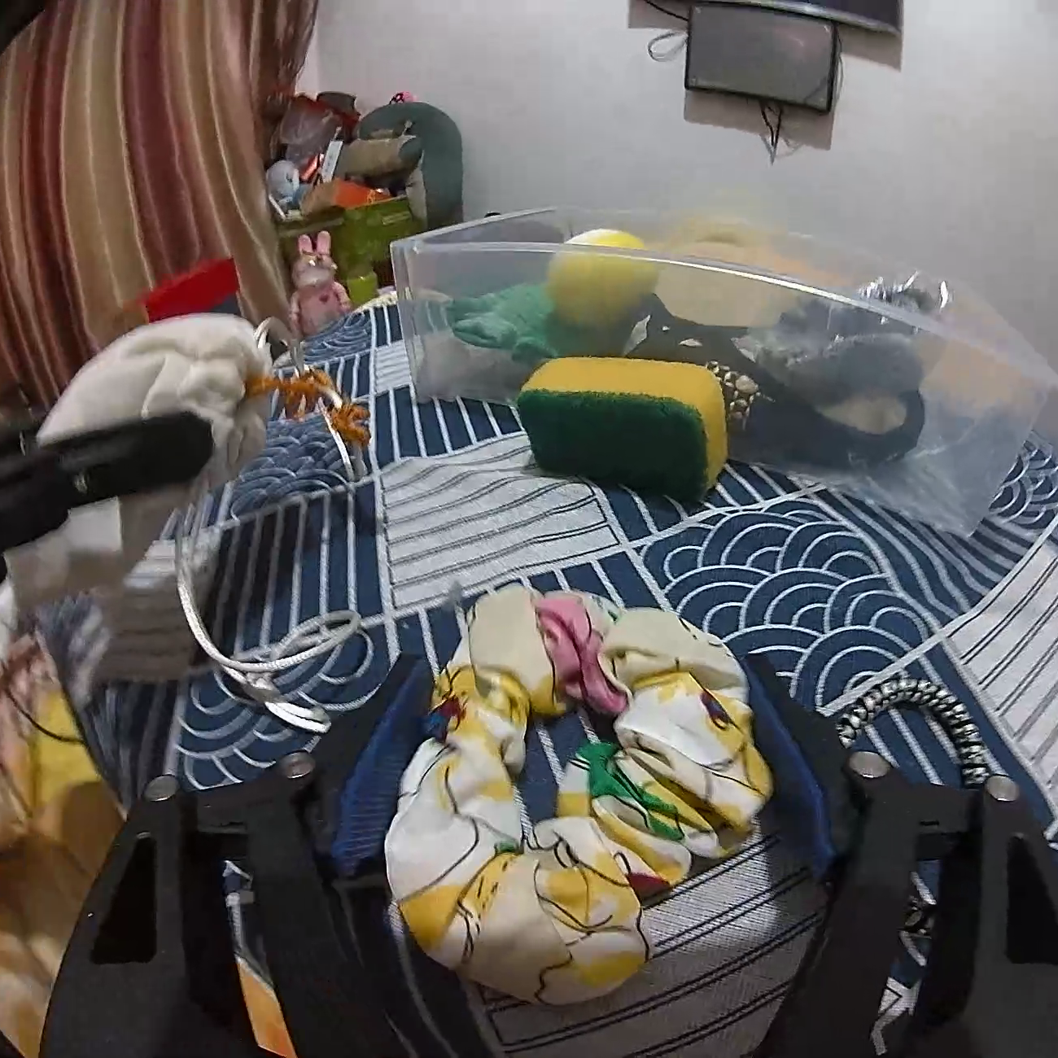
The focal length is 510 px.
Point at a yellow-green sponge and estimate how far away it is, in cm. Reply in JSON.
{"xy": [612, 420], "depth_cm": 15.0}
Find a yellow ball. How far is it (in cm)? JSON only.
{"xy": [589, 288], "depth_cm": 15.5}
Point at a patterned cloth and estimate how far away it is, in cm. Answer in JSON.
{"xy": [878, 592], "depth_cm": 13.1}
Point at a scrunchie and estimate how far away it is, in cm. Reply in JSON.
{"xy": [539, 920], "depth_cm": 6.1}
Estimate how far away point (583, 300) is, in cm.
15.9
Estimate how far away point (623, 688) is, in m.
0.098
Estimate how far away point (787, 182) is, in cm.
103.6
